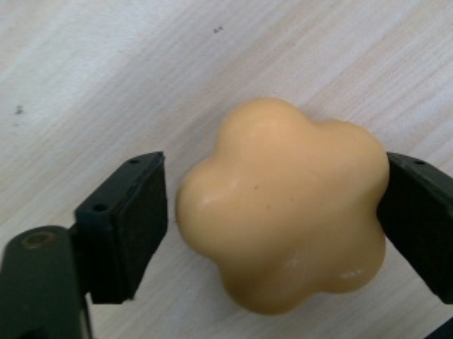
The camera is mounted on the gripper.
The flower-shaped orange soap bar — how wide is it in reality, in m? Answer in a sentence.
From the image, the width of the flower-shaped orange soap bar is estimated at 0.057 m.
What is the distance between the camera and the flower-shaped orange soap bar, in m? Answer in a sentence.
The range from the camera to the flower-shaped orange soap bar is 0.076 m.
